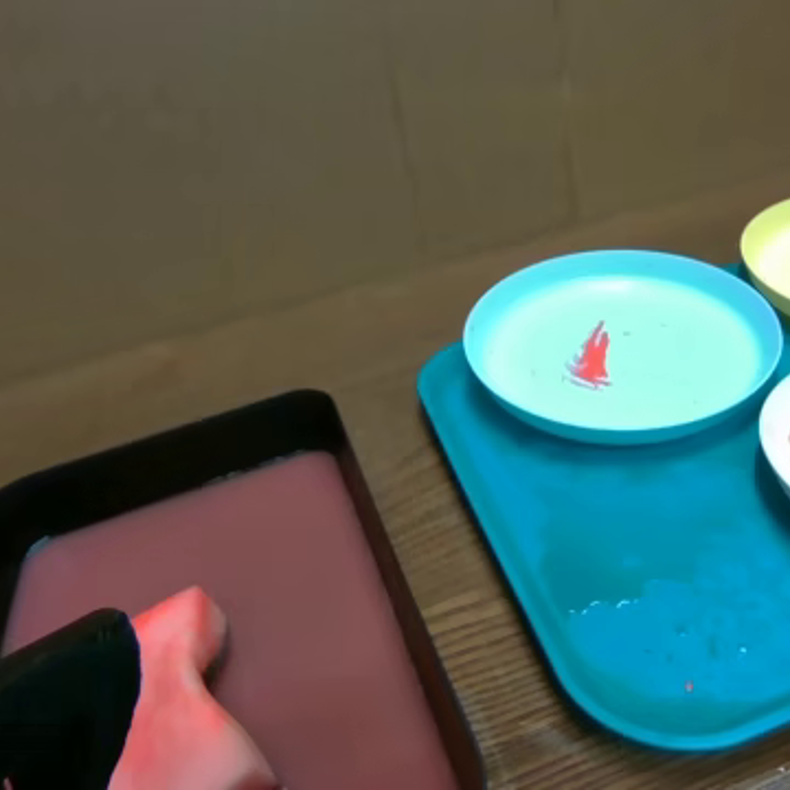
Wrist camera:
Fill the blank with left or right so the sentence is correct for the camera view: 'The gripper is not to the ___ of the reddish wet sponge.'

left

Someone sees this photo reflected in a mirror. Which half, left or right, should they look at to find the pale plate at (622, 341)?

left

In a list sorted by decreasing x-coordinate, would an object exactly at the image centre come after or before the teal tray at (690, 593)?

after

